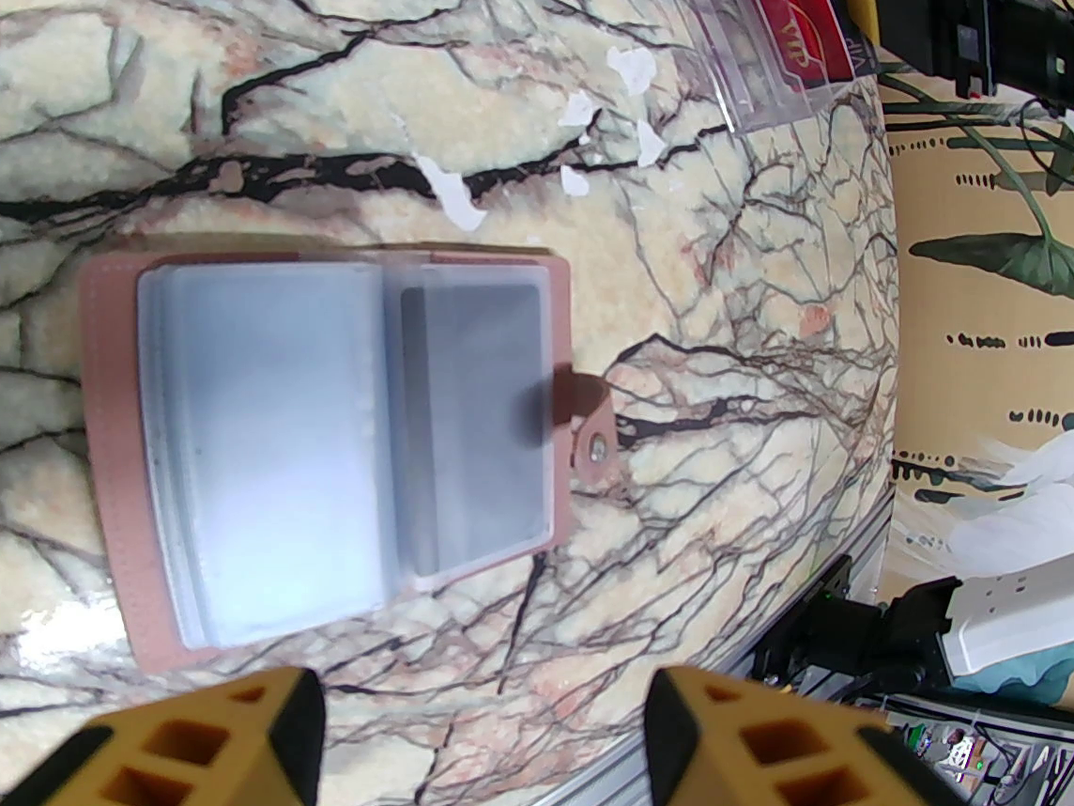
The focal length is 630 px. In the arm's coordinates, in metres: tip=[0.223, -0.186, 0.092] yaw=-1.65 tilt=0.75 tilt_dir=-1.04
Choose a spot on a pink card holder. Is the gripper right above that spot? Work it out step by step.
Pink card holder: pixel (318, 437)
Spot straight below the gripper: (276, 551)
Offset right in the picture ≈ 0.013 m
Offset up in the picture ≈ 0.028 m
Picture right, in the arm's axes = (cos(yaw), sin(yaw)) = (cos(-1.65), sin(-1.65)) = (-0.079, -0.997)
Picture up, in the arm's axes = (-sin(yaw), cos(yaw)) = (0.997, -0.079)
Move = offset right × picture right + offset up × picture up = 0.013 × (-0.079, -0.997) + 0.028 × (0.997, -0.079) = (0.027, -0.015) m
New position = tip + move = (0.223, -0.186) + (0.027, -0.015) = (0.250, -0.201) m
Length of the move = √(0.027² + (-0.015)²) = 0.031 m
Lined up (within 0.02 m)? 0.031 ≥ 0.02, so no
